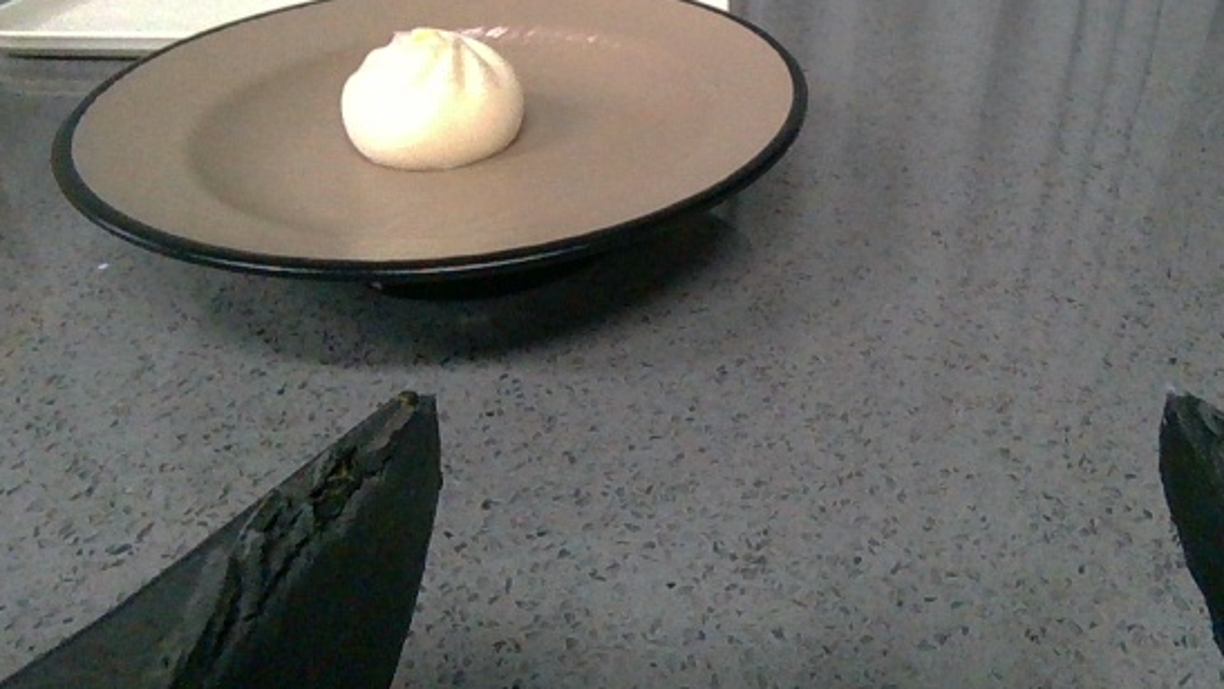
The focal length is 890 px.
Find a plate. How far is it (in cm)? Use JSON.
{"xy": [211, 155], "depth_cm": 27.4}
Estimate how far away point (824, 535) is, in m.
0.192
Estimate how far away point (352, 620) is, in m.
0.082
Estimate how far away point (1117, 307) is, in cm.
26.8
